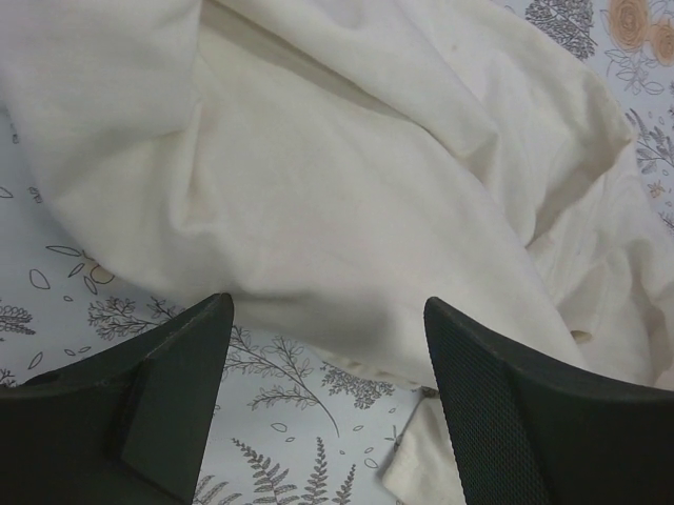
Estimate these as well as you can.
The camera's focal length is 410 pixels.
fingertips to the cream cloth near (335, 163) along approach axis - 2.6 in
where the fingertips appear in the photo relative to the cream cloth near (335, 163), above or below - below
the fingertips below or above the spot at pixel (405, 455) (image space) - above
